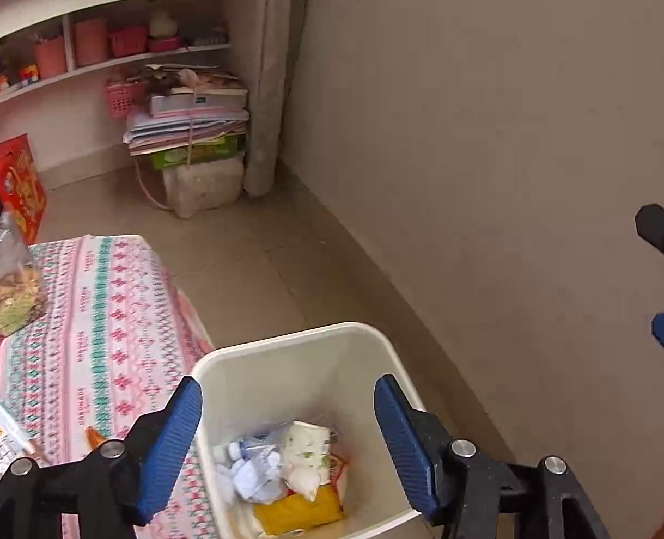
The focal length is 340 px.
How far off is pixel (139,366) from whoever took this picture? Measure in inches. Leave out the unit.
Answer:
11.5
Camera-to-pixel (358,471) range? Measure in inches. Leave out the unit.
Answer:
17.1
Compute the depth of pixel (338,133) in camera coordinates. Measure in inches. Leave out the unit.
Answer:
29.3
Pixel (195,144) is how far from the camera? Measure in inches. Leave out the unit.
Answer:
30.1
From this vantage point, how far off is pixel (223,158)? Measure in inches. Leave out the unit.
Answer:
32.9
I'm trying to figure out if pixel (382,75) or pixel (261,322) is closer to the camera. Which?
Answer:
pixel (382,75)
